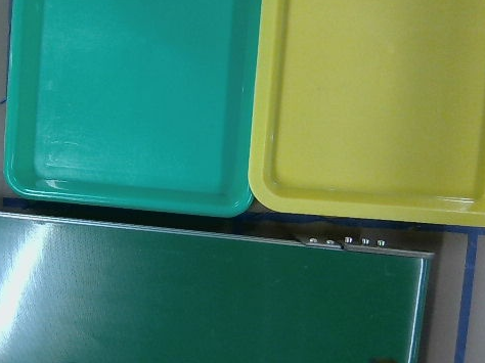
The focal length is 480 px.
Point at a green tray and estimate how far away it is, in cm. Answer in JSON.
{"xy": [134, 47], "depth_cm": 48.2}
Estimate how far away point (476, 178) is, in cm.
47.4
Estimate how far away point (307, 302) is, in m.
0.42
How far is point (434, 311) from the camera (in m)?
0.49
